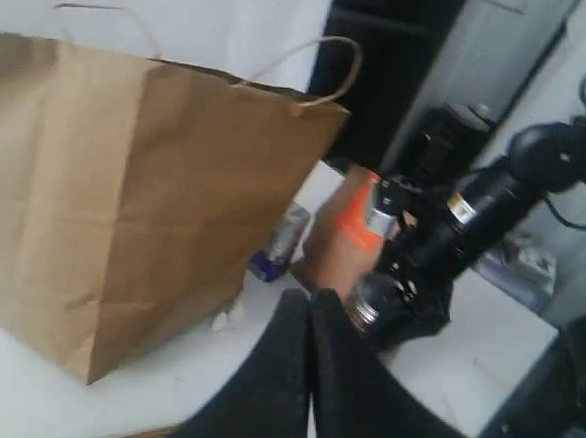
What distance separates the pouch @ <342, 237> from the point at <274, 76> (mm)? Answer in JSON. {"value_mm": 660}
Find the distance between the point at <333, 48> and the point at <235, 118>. (Unit: mm) Answer in JSON. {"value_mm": 1986}
Which sits closer to the camera, the point at <274, 76> or the point at <85, 95>, in this frame? Answer in JSON. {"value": "point at <85, 95>"}
Estimate the camera's range to the pouch @ <342, 237>. (Unit: mm) Answer in JSON. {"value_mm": 610}
How much distance separates the camera from the point at <571, 429> (mm)? Answer in JSON. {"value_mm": 502}
